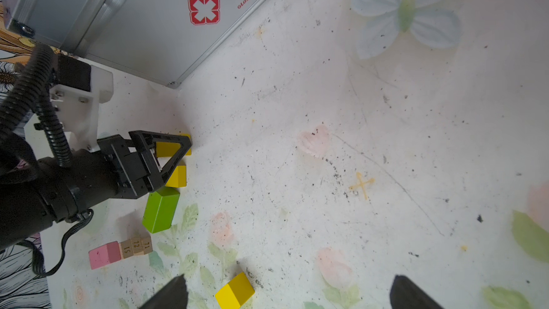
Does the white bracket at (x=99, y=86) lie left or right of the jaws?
Left, judging by the image.
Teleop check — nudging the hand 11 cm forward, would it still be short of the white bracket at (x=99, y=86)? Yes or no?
yes
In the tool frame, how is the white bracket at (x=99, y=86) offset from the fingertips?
You'd move 20.4 cm left, 5.9 cm up and 18.2 cm forward.
